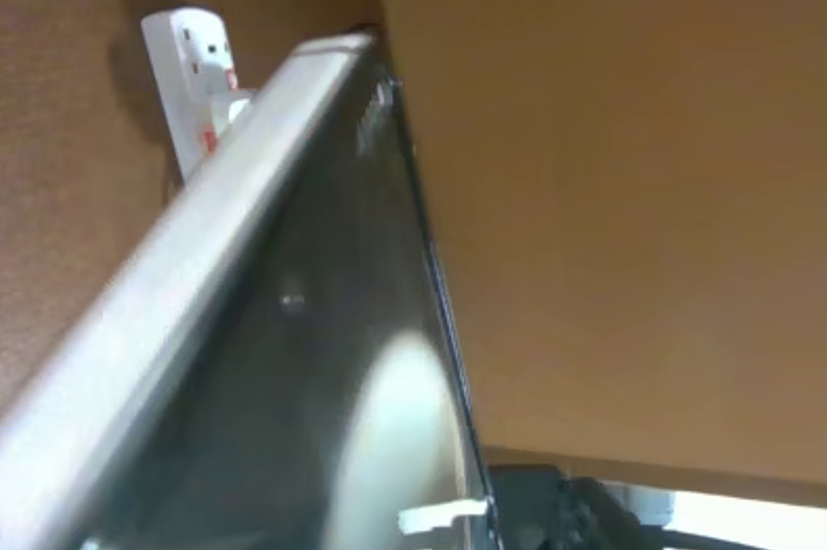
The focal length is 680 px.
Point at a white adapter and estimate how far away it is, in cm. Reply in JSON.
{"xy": [204, 99], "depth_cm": 45.2}
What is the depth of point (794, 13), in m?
0.670
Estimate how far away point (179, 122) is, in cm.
46.4
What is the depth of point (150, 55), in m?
0.454
